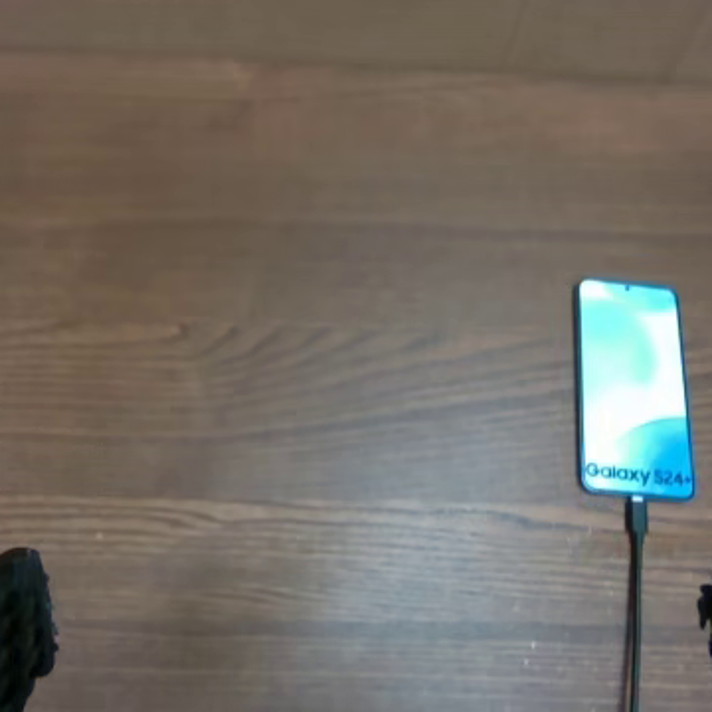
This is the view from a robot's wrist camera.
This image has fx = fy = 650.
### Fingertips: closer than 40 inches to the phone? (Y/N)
Y

